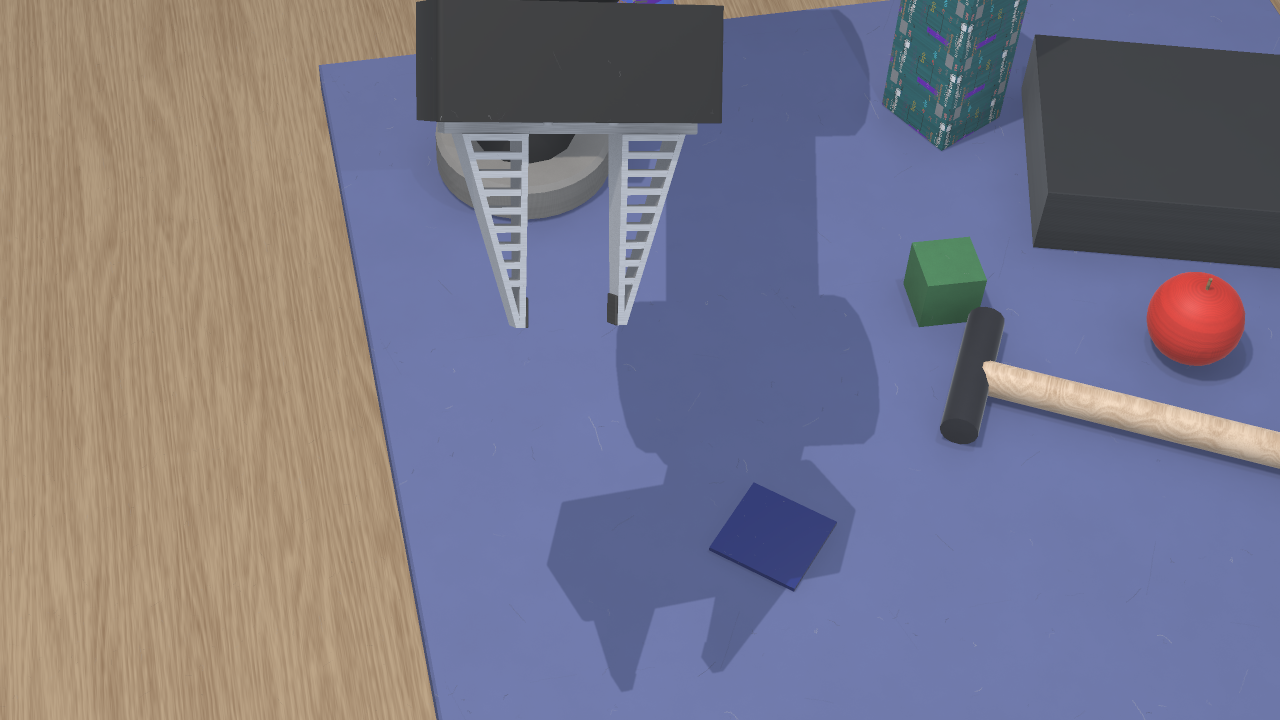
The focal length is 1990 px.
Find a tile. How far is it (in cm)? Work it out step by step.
Location: (773, 536)
Edge pixels: (731, 515), (815, 556)
Size in pixels = sqrt((815 - 731)**2 + (556 - 515)**2) = 93 px
True size ~ 6.3 cm
Depth = focal length * true size / size in pixels = 1990 * 6.3 / 93 = 134.8 cm
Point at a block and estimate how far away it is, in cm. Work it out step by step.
Location: (944, 281)
Edge pixels: (940, 240), (949, 323)
Size in pixels = sqrt((949 - 940)**2 + (323 - 240)**2) = 83 px
True size ~ 6.1 cm
Depth = focal length * true size / size in pixels = 1990 * 6.1 / 83 = 146.3 cm
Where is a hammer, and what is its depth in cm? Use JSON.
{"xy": [1082, 402], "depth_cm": 139.1}
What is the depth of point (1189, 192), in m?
1.480
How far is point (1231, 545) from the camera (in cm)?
134.3
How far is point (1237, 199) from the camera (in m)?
1.477
